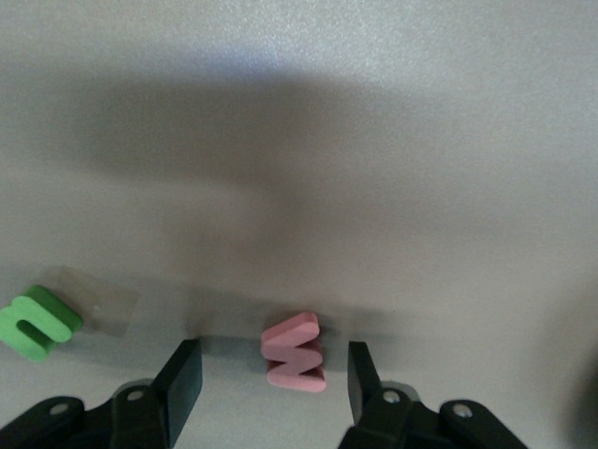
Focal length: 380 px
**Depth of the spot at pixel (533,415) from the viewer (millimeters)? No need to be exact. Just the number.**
178

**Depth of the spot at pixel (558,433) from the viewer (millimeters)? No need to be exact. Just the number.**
182

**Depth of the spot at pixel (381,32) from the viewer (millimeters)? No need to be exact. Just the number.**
117

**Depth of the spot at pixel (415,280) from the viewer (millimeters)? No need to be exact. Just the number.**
150

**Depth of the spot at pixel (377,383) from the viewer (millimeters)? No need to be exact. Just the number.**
122

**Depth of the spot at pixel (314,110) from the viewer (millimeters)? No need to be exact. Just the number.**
125

